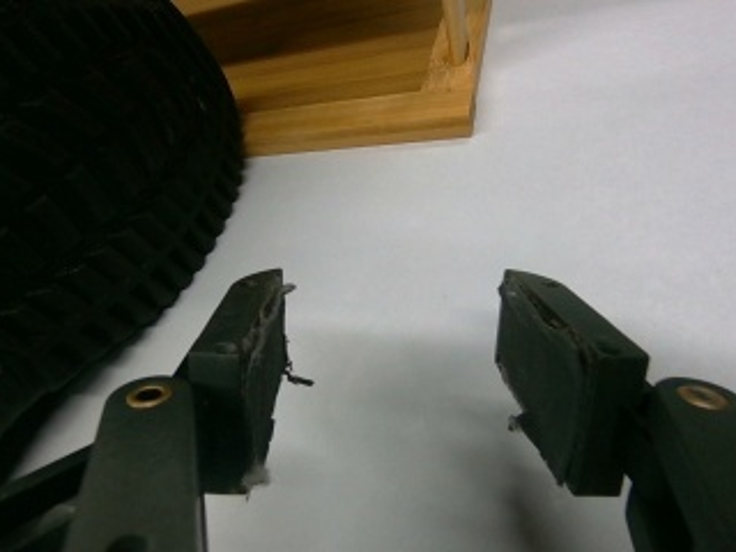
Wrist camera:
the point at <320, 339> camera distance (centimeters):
14.6
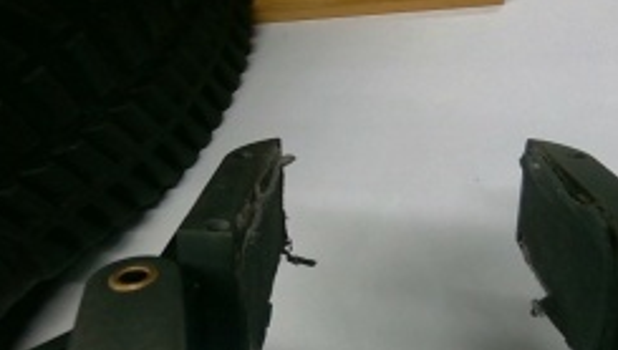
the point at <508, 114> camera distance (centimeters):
15.0
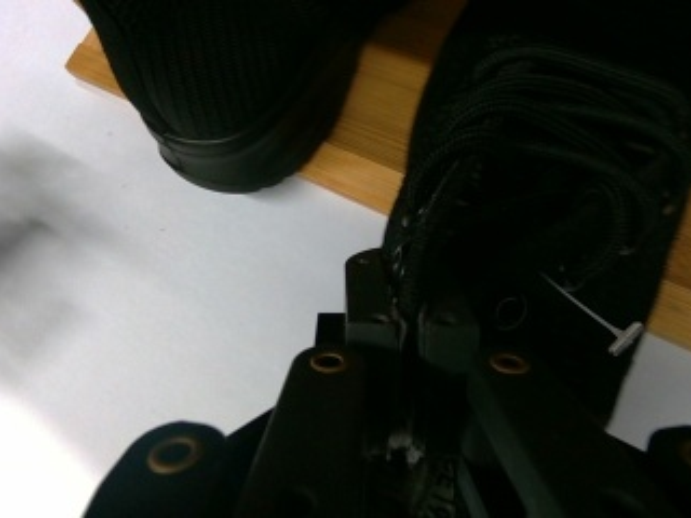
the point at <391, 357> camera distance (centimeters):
8.3
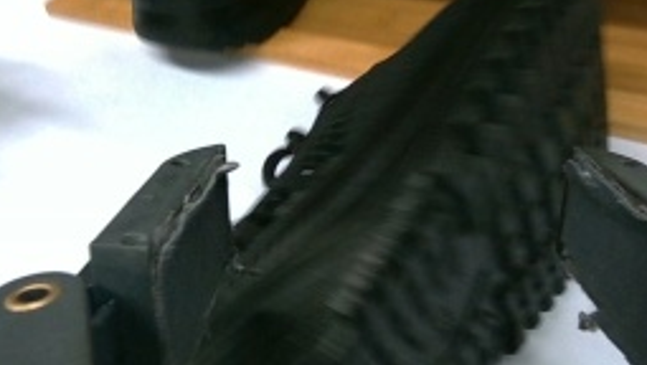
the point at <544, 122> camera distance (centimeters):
15.0
